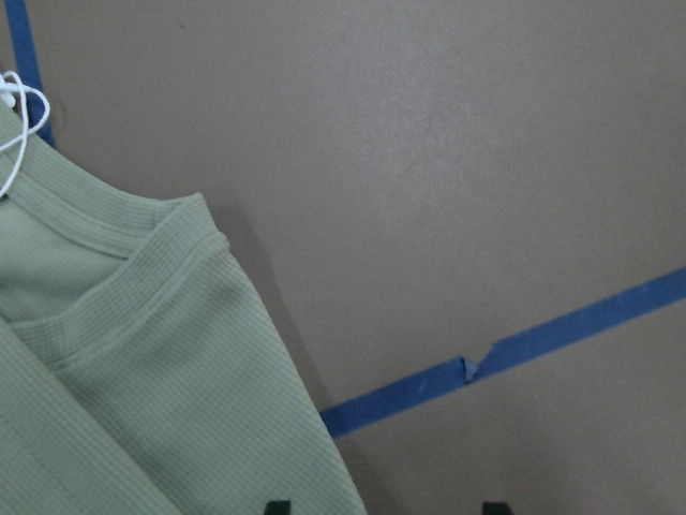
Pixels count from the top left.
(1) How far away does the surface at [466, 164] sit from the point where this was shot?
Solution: 18.7 cm
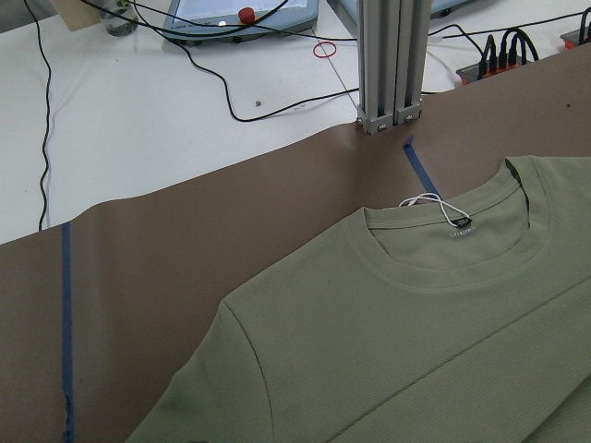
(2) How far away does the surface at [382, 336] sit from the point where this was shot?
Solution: 37.4 cm
